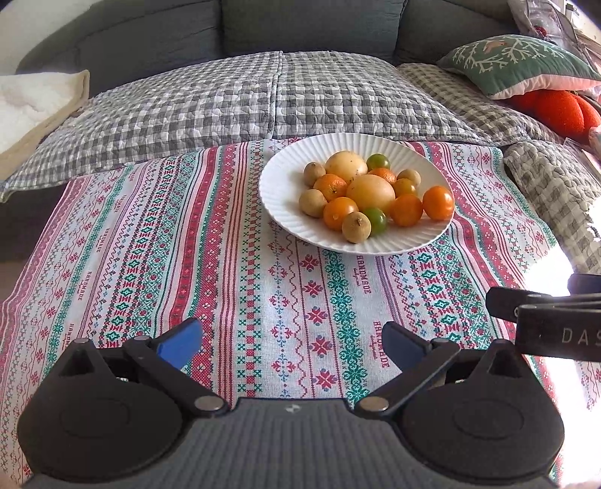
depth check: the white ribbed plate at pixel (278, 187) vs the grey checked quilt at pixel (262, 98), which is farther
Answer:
the grey checked quilt
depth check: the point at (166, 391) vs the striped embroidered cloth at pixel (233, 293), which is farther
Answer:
the striped embroidered cloth at pixel (233, 293)
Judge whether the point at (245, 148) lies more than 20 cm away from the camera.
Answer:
yes
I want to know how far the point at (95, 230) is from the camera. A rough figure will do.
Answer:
32 cm
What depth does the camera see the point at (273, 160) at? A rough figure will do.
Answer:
31 cm
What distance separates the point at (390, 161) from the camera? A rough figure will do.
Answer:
33 cm
